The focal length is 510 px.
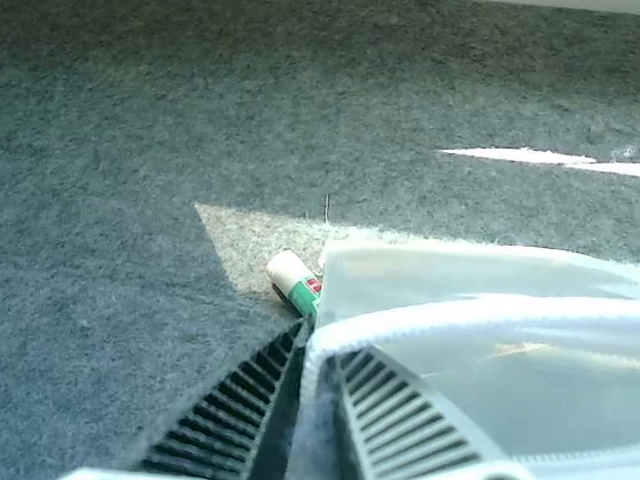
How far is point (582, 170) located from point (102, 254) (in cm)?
30.8

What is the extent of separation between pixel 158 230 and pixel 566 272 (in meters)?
0.245

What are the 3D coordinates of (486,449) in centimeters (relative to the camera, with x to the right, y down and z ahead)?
(2.8, 3.6, 8.7)

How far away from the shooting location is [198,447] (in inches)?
3.57

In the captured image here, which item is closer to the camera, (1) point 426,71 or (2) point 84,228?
(2) point 84,228

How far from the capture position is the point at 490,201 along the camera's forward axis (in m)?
0.325

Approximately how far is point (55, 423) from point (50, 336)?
0.049m

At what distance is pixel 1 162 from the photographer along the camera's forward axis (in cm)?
35.9

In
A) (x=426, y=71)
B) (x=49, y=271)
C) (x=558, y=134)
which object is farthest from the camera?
(x=426, y=71)

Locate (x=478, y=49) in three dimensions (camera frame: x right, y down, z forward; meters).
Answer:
(0.121, -0.145, 0.397)

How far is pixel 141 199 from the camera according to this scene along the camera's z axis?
1.110ft

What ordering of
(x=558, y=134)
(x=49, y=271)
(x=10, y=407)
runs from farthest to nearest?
(x=558, y=134), (x=49, y=271), (x=10, y=407)

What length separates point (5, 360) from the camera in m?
0.286

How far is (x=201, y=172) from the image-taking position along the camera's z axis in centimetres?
34.8

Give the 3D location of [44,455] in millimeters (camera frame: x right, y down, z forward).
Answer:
(-138, 108, 259)

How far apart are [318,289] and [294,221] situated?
0.060 meters

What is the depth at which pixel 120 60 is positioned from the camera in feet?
1.339

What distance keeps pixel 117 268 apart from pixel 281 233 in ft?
0.330

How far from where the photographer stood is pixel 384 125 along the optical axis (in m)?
0.362

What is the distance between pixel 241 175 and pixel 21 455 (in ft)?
0.654

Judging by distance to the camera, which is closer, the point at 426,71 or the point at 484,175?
the point at 484,175

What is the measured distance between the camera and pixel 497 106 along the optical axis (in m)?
0.366

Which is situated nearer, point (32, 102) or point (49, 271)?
point (49, 271)
